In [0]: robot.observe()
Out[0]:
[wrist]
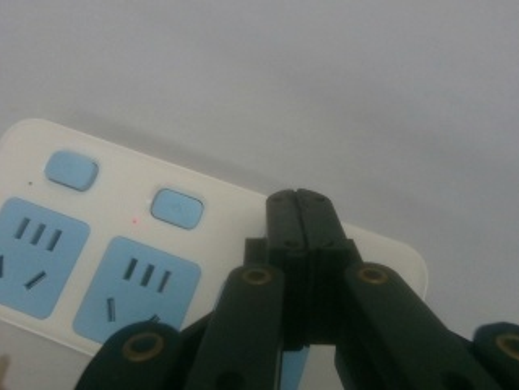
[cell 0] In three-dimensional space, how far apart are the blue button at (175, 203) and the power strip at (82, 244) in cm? About 3.5 centimeters
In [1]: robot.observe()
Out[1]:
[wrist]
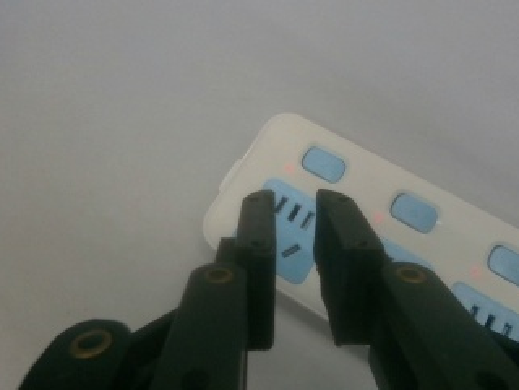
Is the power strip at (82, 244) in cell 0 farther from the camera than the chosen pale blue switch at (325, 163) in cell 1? No
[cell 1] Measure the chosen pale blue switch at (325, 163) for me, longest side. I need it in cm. About 1.9 centimeters
